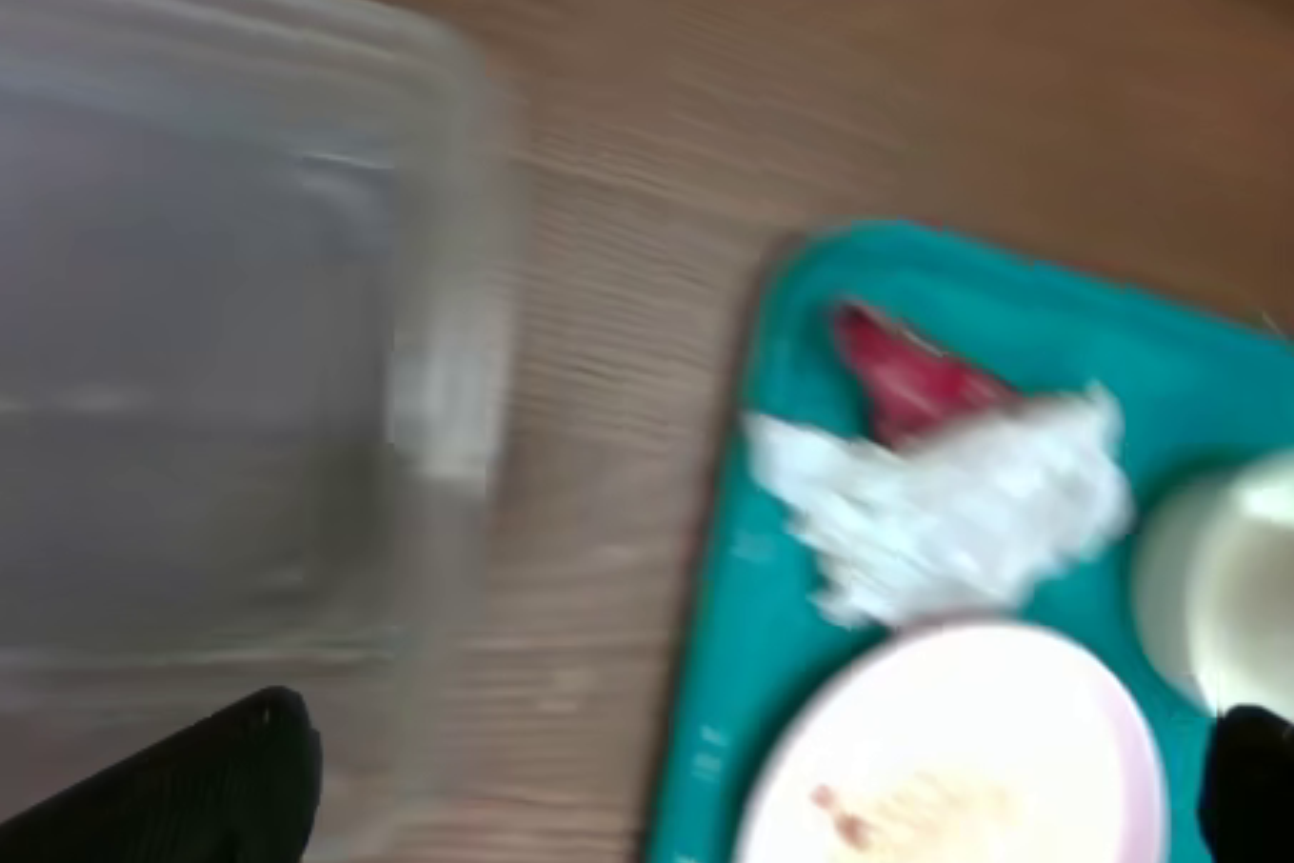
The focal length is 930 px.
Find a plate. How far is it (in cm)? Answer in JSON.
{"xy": [958, 795], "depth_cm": 36.4}
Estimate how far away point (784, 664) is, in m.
0.345
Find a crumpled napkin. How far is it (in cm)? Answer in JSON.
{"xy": [955, 501], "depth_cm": 33.3}
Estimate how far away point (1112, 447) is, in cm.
39.1
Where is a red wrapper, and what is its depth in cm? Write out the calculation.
Position in the image: (901, 370)
Edge pixels: (878, 441), (932, 344)
Size in pixels = √((932 − 878)² + (441 − 344)²) = 111 px
Physical size ≈ 4.0 cm
Depth = focal length × physical size / size in pixels = 930 × 4.0 / 111 = 33.5 cm
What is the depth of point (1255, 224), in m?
0.420
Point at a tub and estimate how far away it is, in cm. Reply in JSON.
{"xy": [132, 384], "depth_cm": 27.2}
